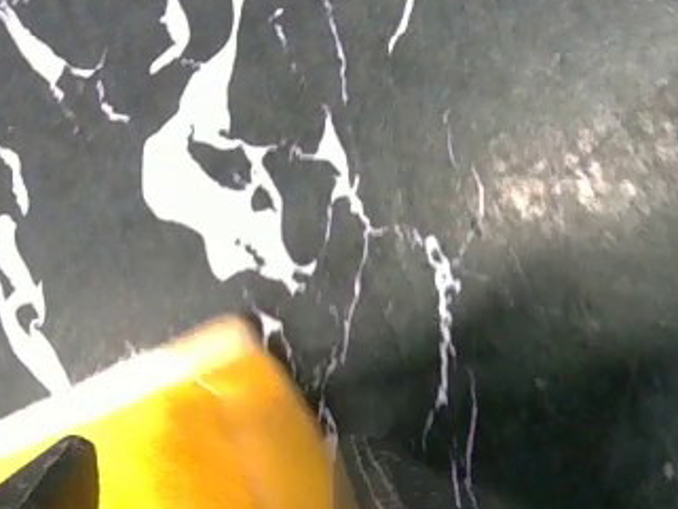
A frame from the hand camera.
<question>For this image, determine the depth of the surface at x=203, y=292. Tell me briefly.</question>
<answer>Maybe 16.8 cm.</answer>
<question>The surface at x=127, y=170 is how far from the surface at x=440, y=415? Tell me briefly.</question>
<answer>Around 7.4 cm.</answer>
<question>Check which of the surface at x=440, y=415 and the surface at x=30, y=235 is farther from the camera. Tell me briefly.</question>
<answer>The surface at x=30, y=235 is the farther one.</answer>
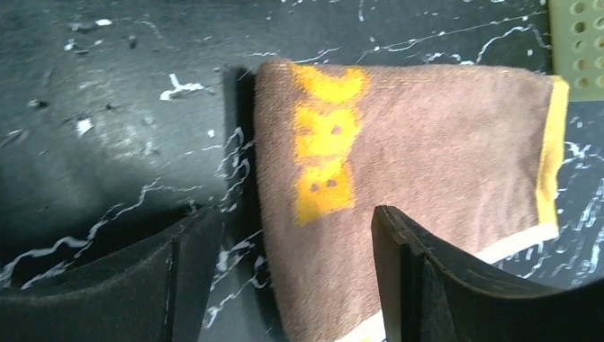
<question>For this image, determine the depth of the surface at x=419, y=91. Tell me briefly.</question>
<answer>Maybe 18.6 cm.</answer>
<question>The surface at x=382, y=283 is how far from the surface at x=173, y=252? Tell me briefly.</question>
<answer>Around 6.9 cm.</answer>
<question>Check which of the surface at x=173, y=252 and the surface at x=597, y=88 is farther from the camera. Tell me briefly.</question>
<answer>The surface at x=597, y=88 is the farther one.</answer>
